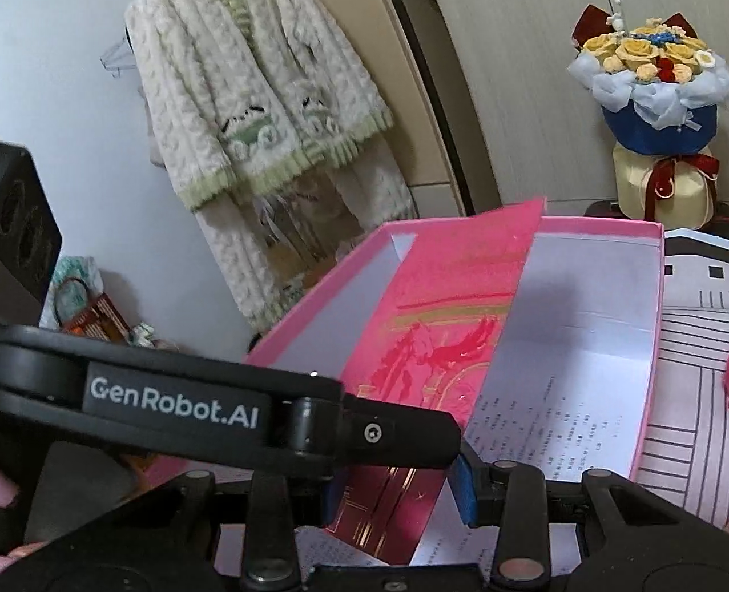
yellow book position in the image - not found
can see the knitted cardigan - true
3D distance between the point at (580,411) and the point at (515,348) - 3.2 in
